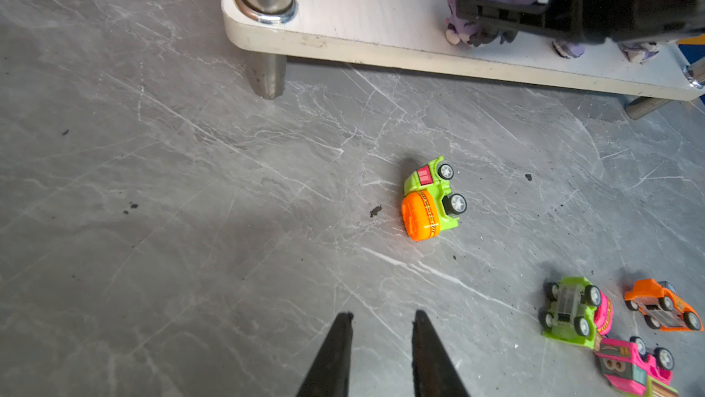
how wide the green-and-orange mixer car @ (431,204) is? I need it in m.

0.036

